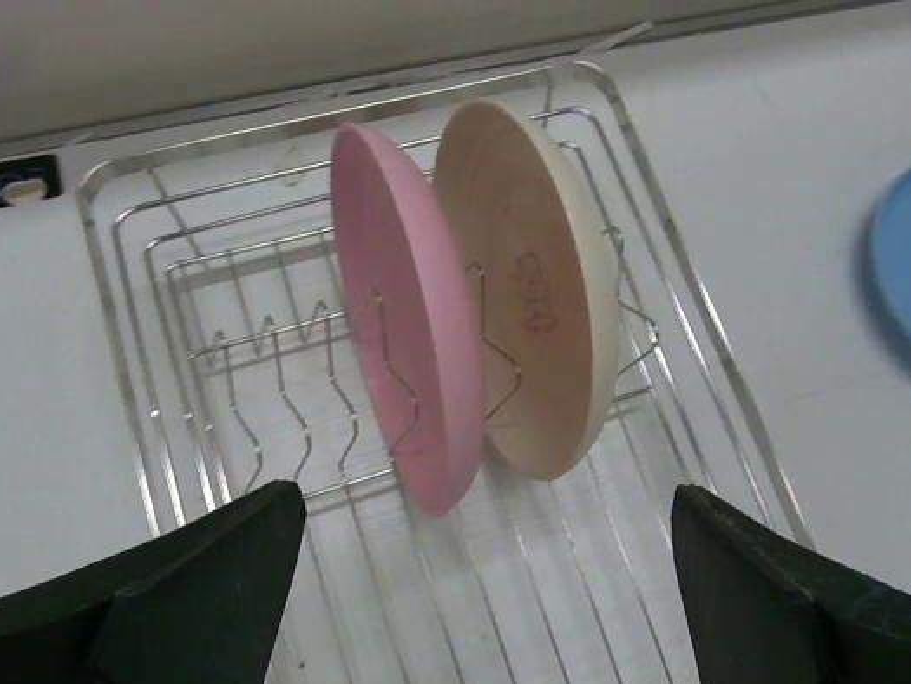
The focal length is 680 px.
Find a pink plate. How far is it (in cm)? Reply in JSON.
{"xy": [410, 238], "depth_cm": 26.2}
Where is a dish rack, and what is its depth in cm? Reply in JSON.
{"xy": [483, 664], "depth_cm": 42.3}
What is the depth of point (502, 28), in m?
0.517
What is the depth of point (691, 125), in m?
0.538
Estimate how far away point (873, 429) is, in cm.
49.4
